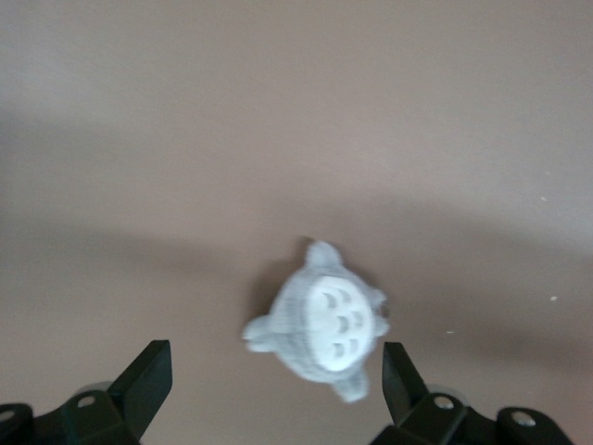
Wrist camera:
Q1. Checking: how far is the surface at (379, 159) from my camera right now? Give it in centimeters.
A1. 30.5 cm

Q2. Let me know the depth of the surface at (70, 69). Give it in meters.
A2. 0.252 m

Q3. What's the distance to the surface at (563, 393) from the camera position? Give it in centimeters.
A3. 39.7 cm

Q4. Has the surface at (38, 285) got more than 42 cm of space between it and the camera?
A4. no

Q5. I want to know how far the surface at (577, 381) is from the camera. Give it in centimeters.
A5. 39.7 cm

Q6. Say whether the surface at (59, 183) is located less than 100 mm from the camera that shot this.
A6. no

